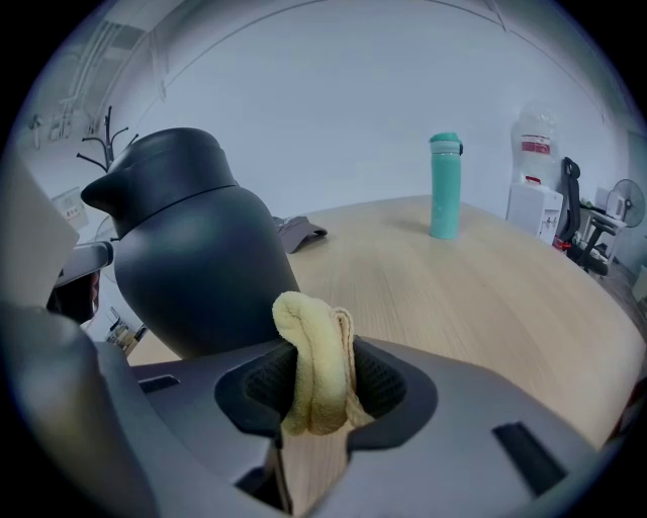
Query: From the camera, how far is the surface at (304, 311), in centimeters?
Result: approximately 8.7 cm
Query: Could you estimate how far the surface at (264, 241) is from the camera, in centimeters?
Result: approximately 10.5 cm
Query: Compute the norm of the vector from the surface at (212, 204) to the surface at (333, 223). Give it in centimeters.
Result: approximately 53.9 cm
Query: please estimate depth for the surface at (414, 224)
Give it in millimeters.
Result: approximately 421 mm
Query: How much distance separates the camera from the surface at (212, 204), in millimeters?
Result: approximately 70 mm
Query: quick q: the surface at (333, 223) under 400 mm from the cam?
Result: no
